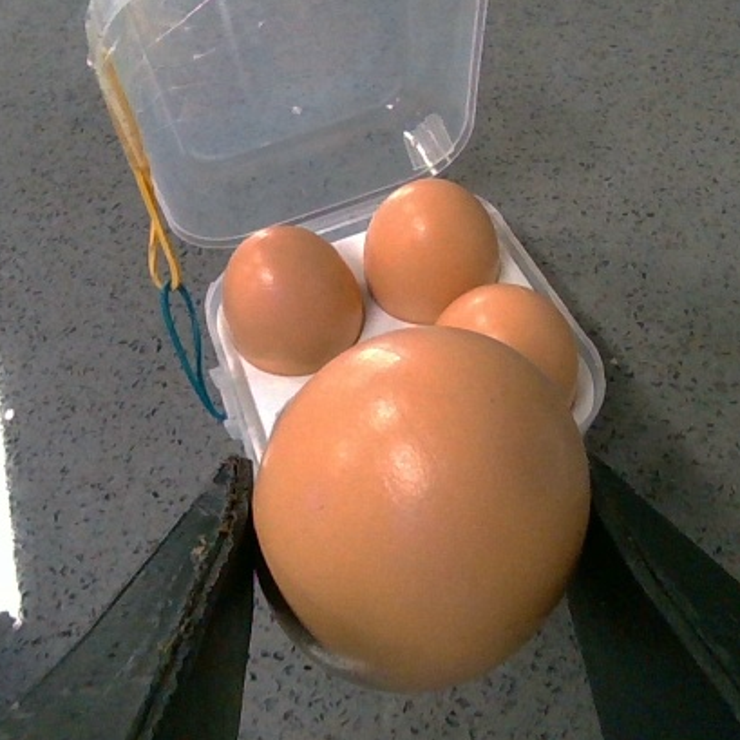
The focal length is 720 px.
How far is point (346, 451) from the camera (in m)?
0.082
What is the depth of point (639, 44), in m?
0.334
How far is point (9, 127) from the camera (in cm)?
37.0
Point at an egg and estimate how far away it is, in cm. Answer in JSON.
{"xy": [422, 502], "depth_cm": 7.7}
